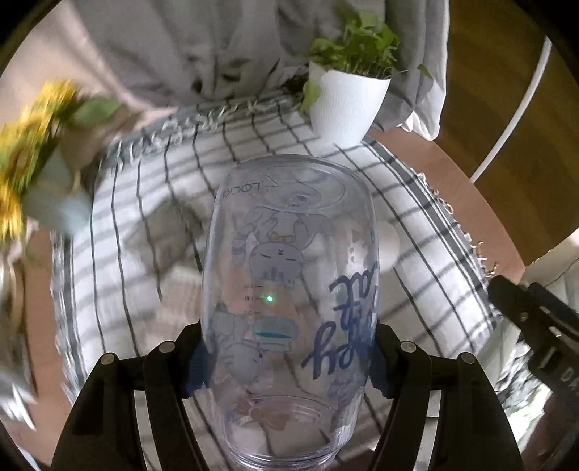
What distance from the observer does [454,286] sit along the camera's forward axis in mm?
261

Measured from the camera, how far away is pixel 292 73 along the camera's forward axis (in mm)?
394

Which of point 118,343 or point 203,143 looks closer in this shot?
point 118,343

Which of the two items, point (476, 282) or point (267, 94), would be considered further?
point (267, 94)

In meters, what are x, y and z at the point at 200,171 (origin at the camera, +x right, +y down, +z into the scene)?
(-0.146, -0.125, 0.340)

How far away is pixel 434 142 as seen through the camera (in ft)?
1.432

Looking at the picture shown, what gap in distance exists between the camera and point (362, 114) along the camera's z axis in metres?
0.313

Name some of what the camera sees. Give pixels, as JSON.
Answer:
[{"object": "clear plastic cup", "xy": [290, 283]}]

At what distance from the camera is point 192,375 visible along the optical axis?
0.237ft

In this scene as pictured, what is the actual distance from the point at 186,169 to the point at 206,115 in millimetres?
135

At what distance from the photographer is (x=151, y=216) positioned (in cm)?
29.8

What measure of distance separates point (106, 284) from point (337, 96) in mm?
453

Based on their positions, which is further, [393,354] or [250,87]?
[250,87]

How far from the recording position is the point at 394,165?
0.362 metres

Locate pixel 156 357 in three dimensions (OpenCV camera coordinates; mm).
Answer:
(-52, 44, 69)

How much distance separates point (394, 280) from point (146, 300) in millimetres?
327

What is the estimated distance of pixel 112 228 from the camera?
0.287 meters
